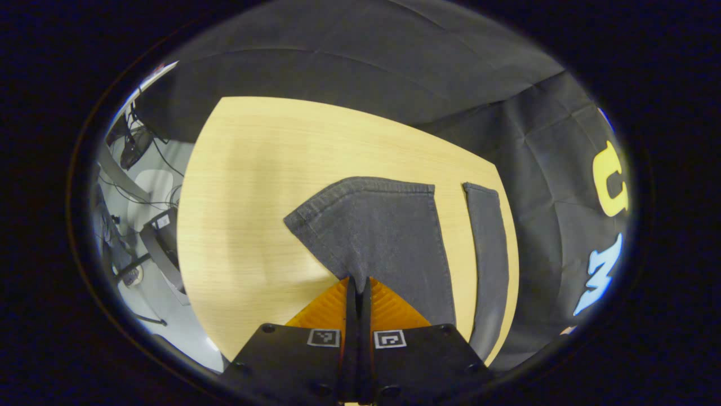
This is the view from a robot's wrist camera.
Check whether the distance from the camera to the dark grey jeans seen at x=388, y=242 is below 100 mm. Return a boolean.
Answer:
false
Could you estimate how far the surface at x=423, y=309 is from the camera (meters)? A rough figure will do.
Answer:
about 0.19 m
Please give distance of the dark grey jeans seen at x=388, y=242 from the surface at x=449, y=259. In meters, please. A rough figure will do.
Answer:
about 0.13 m
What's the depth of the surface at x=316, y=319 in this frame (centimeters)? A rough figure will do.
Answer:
about 8 cm
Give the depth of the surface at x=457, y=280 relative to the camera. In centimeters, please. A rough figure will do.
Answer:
about 25 cm
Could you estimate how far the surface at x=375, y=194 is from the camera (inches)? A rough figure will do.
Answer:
about 9 in
